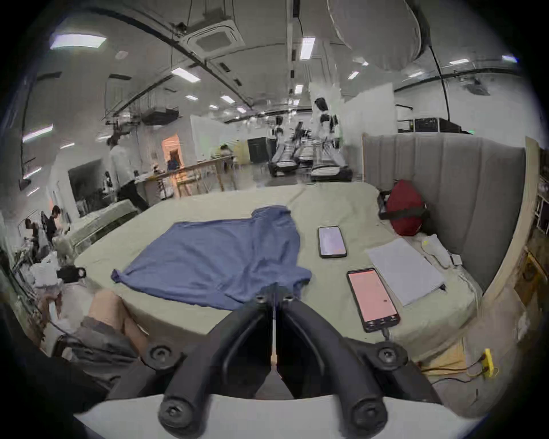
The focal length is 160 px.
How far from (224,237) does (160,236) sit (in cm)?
37.7

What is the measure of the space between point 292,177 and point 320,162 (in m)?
1.156

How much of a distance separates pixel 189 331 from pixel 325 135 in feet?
8.612

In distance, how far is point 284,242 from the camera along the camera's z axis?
49.9cm

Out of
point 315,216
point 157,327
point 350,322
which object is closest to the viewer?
point 350,322

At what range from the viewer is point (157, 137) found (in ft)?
19.292

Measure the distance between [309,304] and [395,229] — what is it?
41.6cm

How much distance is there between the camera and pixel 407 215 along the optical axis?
418 millimetres

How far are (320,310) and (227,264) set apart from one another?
0.911ft

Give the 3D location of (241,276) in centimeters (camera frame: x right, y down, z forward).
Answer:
(-8.3, 14.1, 38.2)

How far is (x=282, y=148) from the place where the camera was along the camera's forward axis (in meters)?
3.754

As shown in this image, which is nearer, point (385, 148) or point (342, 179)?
point (385, 148)

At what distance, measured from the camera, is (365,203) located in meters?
0.713

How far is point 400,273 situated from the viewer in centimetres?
30.2

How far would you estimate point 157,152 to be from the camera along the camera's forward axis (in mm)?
6111

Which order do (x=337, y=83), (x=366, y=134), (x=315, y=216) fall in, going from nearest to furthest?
(x=315, y=216), (x=366, y=134), (x=337, y=83)

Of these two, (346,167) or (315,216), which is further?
(346,167)

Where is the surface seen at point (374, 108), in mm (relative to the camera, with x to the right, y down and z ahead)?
(1733, -1936, 2032)

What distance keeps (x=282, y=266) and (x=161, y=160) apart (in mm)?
8643

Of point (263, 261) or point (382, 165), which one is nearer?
point (263, 261)

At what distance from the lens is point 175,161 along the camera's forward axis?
8.186 feet

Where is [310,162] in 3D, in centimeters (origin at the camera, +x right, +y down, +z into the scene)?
(111.9, -178.7, 478.4)

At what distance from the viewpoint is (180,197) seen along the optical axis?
4.776ft
